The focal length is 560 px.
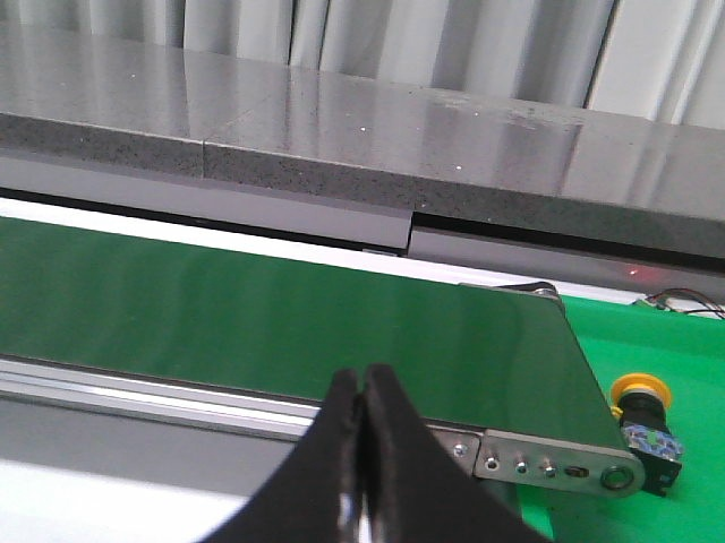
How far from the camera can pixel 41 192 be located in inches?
24.01

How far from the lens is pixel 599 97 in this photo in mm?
1098

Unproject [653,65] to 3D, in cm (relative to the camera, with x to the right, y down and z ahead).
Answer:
(55.2, -36.4, 105.7)

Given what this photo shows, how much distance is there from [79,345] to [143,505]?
9.1 centimetres

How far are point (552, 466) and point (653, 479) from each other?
0.107m

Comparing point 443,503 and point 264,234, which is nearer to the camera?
point 443,503

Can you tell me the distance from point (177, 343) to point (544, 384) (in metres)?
0.208

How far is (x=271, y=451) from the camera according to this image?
1.121ft

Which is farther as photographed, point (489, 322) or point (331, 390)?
point (489, 322)

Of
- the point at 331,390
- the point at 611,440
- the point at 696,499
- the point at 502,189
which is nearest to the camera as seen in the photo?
the point at 331,390

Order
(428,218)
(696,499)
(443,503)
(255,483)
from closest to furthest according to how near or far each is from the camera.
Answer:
(443,503) < (255,483) < (696,499) < (428,218)

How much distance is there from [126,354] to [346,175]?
0.323 m

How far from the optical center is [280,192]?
1.944 feet

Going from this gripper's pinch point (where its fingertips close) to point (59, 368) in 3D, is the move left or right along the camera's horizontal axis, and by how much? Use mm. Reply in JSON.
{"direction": "left", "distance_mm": 154}

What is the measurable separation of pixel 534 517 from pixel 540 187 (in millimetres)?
370

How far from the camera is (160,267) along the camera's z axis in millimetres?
382

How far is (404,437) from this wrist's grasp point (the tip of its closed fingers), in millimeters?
33

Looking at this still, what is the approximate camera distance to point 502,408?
29.4 cm

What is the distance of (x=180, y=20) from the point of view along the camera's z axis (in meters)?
1.122

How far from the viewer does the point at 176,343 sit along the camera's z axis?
31.0cm

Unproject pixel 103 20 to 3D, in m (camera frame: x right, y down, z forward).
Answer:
(-0.508, -0.473, 1.120)

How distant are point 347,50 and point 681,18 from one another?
0.612 metres

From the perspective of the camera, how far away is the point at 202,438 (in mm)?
341

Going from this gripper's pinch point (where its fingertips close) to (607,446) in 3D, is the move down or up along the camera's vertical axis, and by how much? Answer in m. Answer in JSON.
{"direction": "down", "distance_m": 0.061}

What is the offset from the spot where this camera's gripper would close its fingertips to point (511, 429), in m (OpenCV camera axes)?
(0.073, 0.054, 0.164)

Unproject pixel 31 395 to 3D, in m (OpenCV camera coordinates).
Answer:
(-0.170, 0.071, 0.291)
